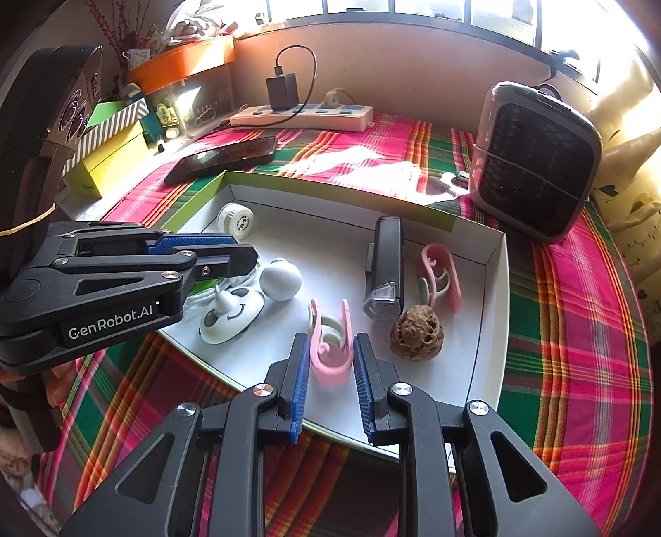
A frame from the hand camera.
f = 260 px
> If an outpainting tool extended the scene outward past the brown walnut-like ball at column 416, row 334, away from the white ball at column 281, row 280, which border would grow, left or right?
right
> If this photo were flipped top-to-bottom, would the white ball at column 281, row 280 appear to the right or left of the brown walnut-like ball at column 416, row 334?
left
